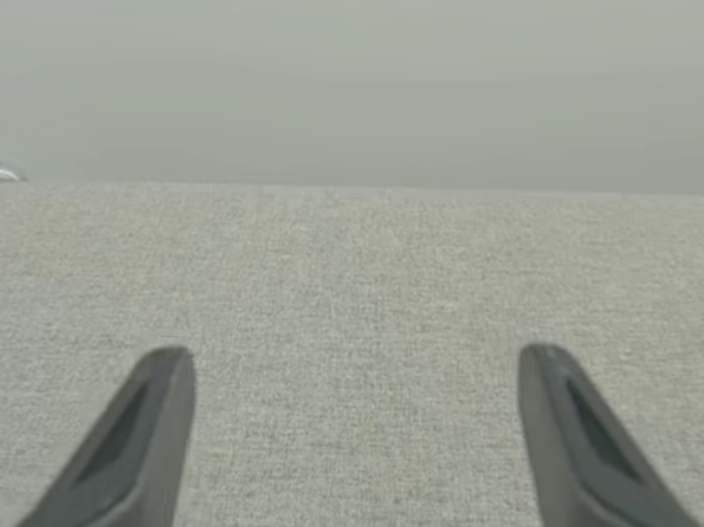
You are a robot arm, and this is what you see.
### I want the one farther from the camera, the surface at 469,395 or the surface at 309,168. Tell me briefly.
Probably the surface at 309,168.

### I want the one farther from the camera, the surface at 652,291 or the surface at 239,381. Tell me briefly.
Probably the surface at 652,291.

### I want the one farther from the camera, the surface at 467,146 or the surface at 276,284. Tell me briefly.
Probably the surface at 467,146.

